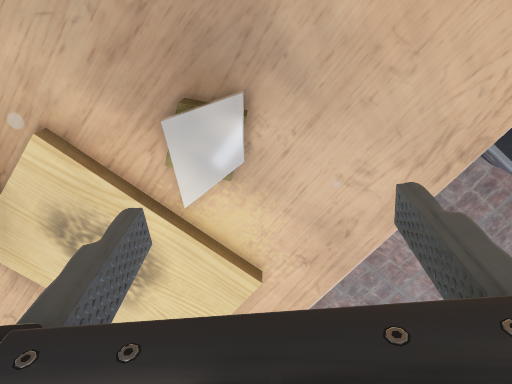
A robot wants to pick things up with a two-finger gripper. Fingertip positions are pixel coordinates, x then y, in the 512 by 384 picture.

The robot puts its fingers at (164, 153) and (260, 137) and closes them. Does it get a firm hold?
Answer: Yes

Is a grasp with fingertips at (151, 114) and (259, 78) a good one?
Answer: Yes

